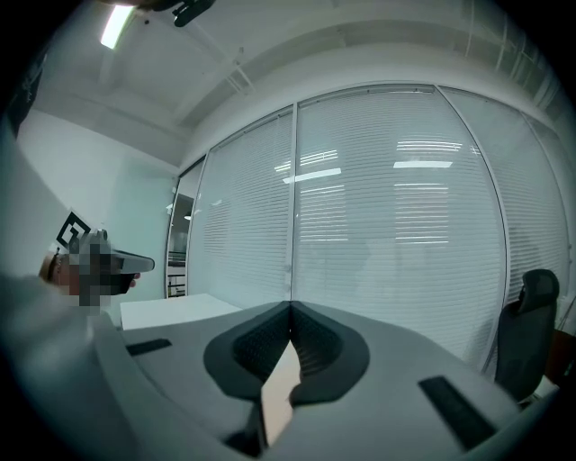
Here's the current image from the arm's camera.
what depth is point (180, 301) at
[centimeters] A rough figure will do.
approximately 67 cm

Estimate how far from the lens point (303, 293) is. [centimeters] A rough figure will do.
approximately 60 cm

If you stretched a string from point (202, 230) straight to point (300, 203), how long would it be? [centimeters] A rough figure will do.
approximately 92 cm

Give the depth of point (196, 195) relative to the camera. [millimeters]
approximately 1236 mm

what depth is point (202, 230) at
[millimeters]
approximately 1077 mm

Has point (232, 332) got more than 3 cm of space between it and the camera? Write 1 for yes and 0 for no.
1

